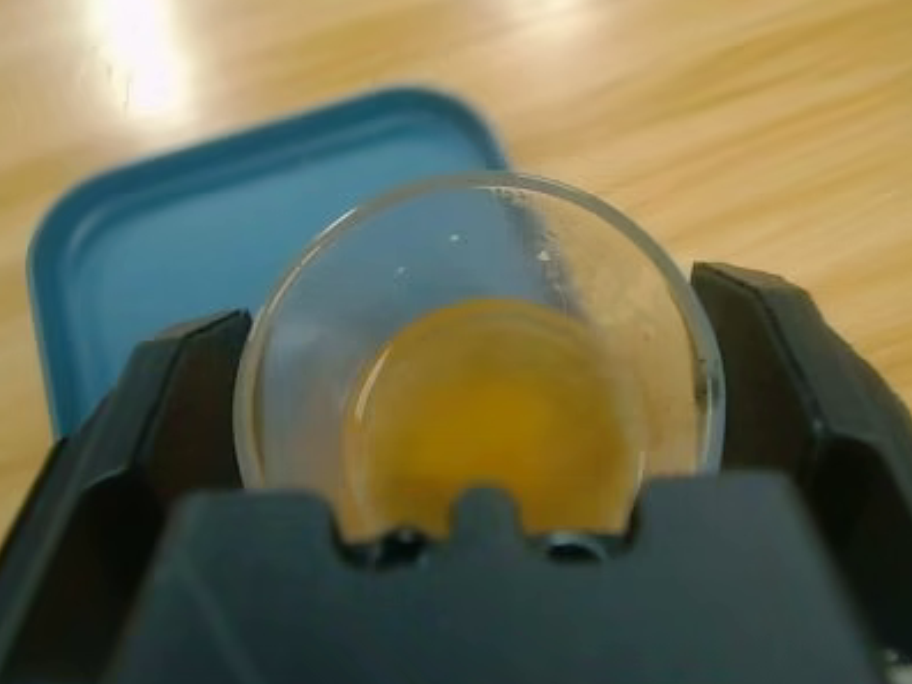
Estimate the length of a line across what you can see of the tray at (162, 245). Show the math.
Physical span ~ 16.4 cm
Edges: (36, 332), (431, 90)
Apparent span = sqrt((431 - 36)**2 + (332 - 90)**2) = 463 px
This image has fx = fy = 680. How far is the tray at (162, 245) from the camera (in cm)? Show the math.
Distance = focal length * physical span / apparent span = 680 * 16.4 / 463 = 24.1 cm
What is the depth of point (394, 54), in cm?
27.3
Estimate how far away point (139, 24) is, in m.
0.280
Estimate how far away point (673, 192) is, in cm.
25.2
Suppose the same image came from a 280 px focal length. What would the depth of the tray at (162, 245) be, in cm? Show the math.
Distance = focal length * physical span / apparent span = 280 * 16.4 / 463 = 9.9 cm
